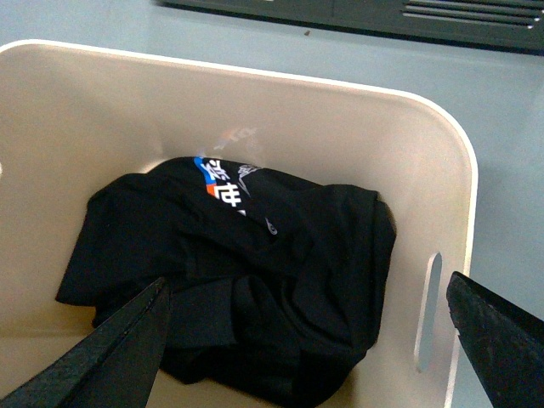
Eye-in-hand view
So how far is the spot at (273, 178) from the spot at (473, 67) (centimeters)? Straight line: 33.5 cm.
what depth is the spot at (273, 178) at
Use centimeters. Roughly 36.7 cm.
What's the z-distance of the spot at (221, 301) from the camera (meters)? Roughly 0.329 m.
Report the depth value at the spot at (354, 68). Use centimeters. About 48.2 cm.
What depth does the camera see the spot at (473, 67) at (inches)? 18.2 in or so.
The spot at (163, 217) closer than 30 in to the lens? Yes.
